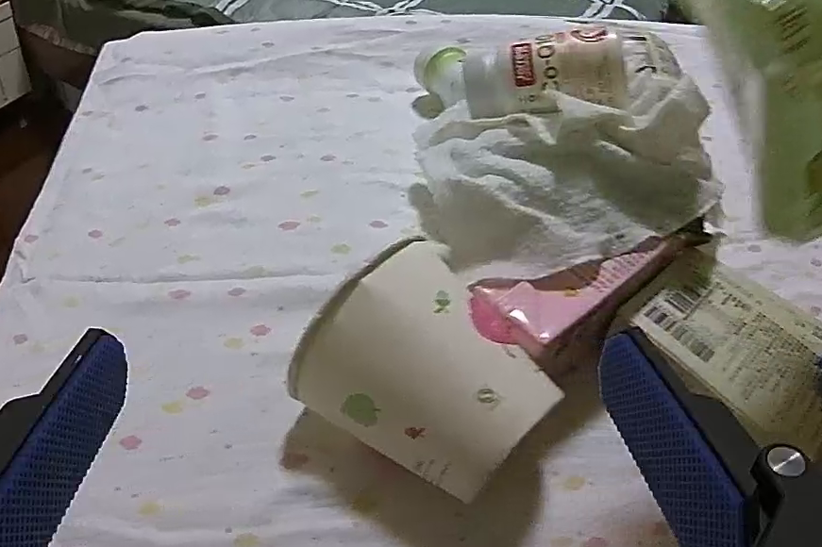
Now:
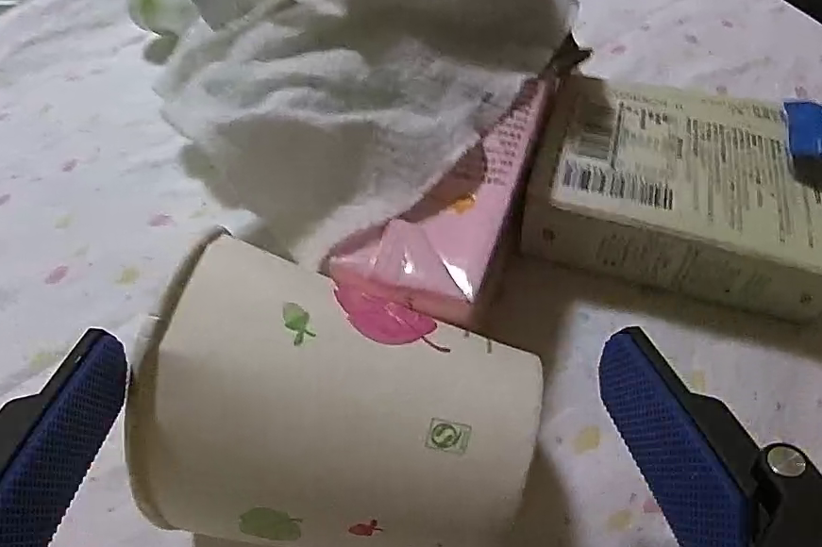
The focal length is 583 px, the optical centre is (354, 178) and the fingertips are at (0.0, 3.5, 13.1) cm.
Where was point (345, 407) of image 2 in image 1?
[444, 355]
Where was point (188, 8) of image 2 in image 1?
[458, 86]
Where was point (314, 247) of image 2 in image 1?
[470, 276]
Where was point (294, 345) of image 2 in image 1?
[434, 312]
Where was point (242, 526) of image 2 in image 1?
[343, 405]
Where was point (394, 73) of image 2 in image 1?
[568, 195]
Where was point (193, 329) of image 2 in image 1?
[387, 279]
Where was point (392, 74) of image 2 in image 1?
[566, 195]
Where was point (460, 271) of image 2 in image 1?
[547, 327]
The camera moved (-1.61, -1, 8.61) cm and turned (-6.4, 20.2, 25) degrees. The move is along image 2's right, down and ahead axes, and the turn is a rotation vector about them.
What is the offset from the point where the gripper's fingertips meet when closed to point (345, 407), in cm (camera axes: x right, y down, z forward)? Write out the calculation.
In image 1: (444, 355)
Lens distortion: small
Corrected for the turn = (444, 355) rotated by (6.4, -20.2, -25) degrees = (294, 277)
Parallax in y = 277 - 407 = -130 px
Pixels from centre = 277 - 178 = 99 px
Depth = (focal length · move down - pixels from centre · move ahead) / parallax = (583 · (-1) - 99 · 8.61) / (-130) = (-583 - 852.39) / (-130) = -1435.39 / (-130) = 11.0 cm
Right of the camera ≈ -0.2 cm
Down from the camera ≈ 4.6 cm
Offset = (right, down, depth) - fingertips = (-0.2, 4.6, 11.0) - (0.0, 3.5, 13.1) = (-0.2, 1.1, -2.1) cm
Between the fingers? yes
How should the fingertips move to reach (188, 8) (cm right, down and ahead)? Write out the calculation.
In image 1: (458, 86)
Lens distortion: too large to triangulate
Depth by eye ≈ 28.0 cm
Right of the camera ≈ -8.5 cm
Down from the camera ≈ -8.7 cm
Offset = (right, down, depth) - fingertips = (-8.5, -8.7, 28.0) - (0.0, 3.5, 13.1) = (-8.5, -12.2, 14.9) cm
Between the fingers? no
